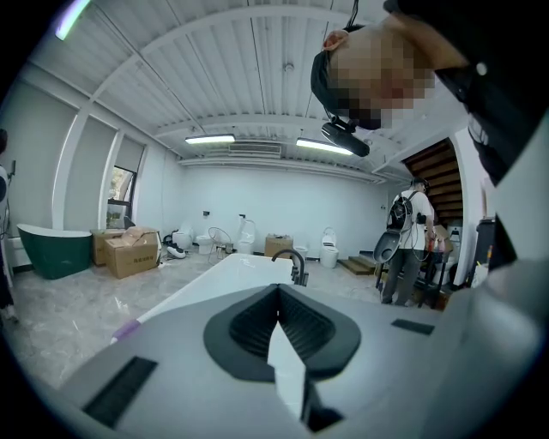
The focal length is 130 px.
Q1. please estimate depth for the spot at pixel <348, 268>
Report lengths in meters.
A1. 2.944

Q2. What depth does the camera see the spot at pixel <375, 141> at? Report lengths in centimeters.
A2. 185.7

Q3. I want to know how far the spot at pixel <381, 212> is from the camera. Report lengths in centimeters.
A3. 350.2

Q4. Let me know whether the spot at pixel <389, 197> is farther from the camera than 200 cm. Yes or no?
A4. Yes

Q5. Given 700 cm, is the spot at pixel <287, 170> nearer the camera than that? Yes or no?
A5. Yes

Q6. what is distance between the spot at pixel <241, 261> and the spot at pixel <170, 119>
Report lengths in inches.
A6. 126.3

